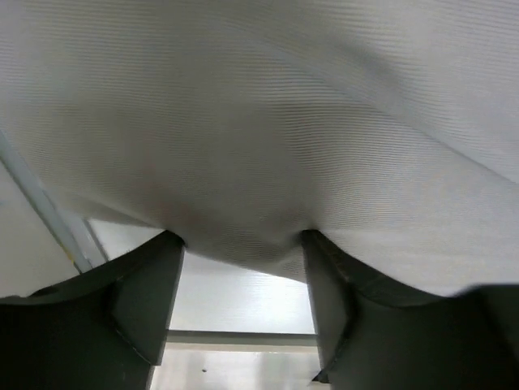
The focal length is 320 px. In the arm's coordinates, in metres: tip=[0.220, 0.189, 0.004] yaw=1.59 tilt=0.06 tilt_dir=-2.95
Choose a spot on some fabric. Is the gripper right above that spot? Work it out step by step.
Fabric: at (284, 122)
Going straight down, the gripper lands at: (241, 233)
Error right in the picture ≈ 0.016 m
Error up in the picture ≈ 0.063 m
Picture right, in the arm's axes = (cos(yaw), sin(yaw)) = (cos(1.59), sin(1.59)) = (-0.019, 1.000)
Picture up, in the arm's axes = (-sin(yaw), cos(yaw)) = (-1.000, -0.019)
Move = error right · picture right + error up · picture up = 0.016 · (-0.019, 1.000) + 0.063 · (-1.000, -0.019) = (-0.063, 0.015) m
Goal = tip + move = (0.220, 0.189) + (-0.063, 0.015) = (0.157, 0.204) m
Length of the move = √((-0.063)² + 0.015²) = 0.065 m
Lined up (within 0.02 m)? 0.065 ≥ 0.02, so no
